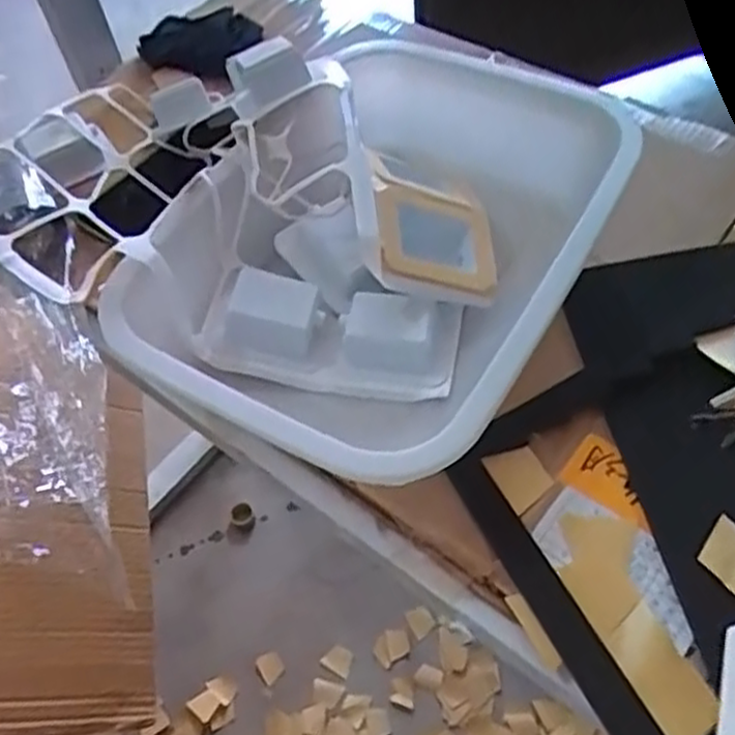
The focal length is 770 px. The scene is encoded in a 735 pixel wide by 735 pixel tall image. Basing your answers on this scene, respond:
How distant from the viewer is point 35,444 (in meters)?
0.469

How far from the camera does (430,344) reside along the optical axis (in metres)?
0.493

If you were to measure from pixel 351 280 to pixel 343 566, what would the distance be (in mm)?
708

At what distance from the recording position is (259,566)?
3.676 ft

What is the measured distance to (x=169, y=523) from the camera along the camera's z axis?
1113 millimetres

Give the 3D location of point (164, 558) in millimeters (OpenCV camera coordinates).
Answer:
(-287, 269, 1092)

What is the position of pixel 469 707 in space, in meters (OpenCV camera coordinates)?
(0.126, 0.420, 0.958)

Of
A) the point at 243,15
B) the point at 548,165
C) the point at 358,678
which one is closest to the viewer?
the point at 548,165

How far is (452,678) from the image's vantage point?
985 mm

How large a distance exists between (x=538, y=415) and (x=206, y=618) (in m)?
0.758

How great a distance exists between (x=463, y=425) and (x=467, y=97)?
11.93 inches

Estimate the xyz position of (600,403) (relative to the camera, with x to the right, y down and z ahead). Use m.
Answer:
(0.145, 0.022, 0.482)

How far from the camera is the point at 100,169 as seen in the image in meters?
0.648

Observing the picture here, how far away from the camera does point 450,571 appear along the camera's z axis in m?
0.440

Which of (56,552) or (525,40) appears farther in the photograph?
(525,40)

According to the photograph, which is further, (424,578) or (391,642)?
(391,642)

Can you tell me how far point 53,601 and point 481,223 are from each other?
454 mm

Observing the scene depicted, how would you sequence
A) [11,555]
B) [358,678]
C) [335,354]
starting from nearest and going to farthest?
[11,555] < [335,354] < [358,678]

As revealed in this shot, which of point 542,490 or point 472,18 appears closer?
point 542,490

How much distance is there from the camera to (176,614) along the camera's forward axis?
1081mm

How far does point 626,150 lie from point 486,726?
736mm

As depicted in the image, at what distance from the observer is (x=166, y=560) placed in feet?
3.581

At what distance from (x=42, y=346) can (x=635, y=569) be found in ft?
1.345
